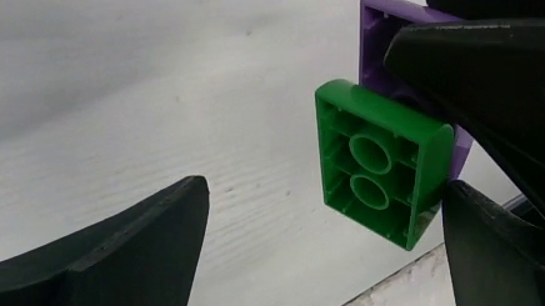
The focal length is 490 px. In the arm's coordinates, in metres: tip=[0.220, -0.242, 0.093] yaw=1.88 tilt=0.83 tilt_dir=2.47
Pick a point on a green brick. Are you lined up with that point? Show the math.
Green brick: at (385, 154)
Where the gripper would land if it went straight down: (322, 189)
Gap right in the picture ≈ 0.005 m
Gap up in the picture ≈ 0.018 m
Picture right, in the arm's axes = (cos(yaw), sin(yaw)) = (cos(1.88), sin(1.88)) = (-0.304, 0.953)
Picture up, in the arm's axes = (-sin(yaw), cos(yaw)) = (-0.953, -0.304)
Move = gap right × picture right + gap up × picture up = 0.005 × (-0.304, 0.953) + 0.018 × (-0.953, -0.304) = (-0.019, -0.001) m
Goal = tip + move = (0.220, -0.242) + (-0.019, -0.001) = (0.201, -0.243) m
Distance to move = √((-0.019)² + (-0.001)²) = 0.019 m
Lined up (within 0.02 m)? 0.019 < 0.02, so yes
